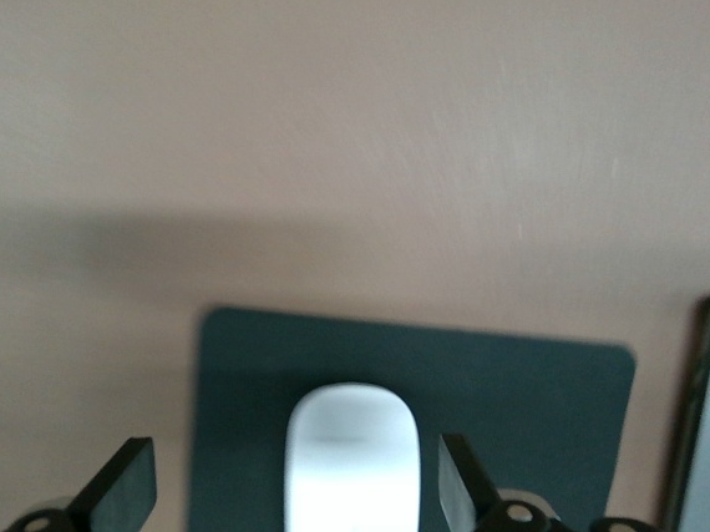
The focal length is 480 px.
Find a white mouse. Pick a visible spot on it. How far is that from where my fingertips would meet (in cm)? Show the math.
Where the fingertips would meet: at (299, 444), depth ≈ 16.4 cm
White mouse: at (353, 452), depth ≈ 20.3 cm
Forward = object depth − fingertip depth = 20.3 − 16.4 = 3.9 cm
Right of the fingertips ≈ 2.0 cm
Down from the fingertips ≈ 1.8 cm
Total distance = √(forward² + right² + down²) = √(3.9² + 2.0² + 1.8²) = 4.7 cm
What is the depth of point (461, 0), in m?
0.19
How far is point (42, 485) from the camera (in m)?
0.22
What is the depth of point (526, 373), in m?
0.22
